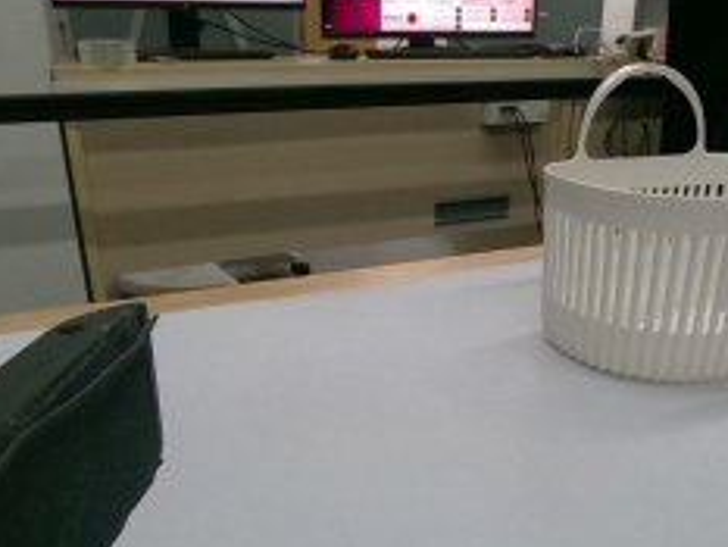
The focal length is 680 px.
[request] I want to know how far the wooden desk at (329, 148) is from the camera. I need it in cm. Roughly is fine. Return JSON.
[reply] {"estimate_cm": 153}
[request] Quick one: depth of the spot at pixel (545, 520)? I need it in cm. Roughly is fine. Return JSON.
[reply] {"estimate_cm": 25}
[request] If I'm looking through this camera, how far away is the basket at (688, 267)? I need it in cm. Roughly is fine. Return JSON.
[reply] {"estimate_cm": 32}
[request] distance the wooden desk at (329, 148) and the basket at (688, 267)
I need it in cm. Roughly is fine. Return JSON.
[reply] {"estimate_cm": 126}
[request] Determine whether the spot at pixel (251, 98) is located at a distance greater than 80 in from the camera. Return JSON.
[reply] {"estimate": false}
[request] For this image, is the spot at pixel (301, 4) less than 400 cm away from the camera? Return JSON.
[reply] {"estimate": true}
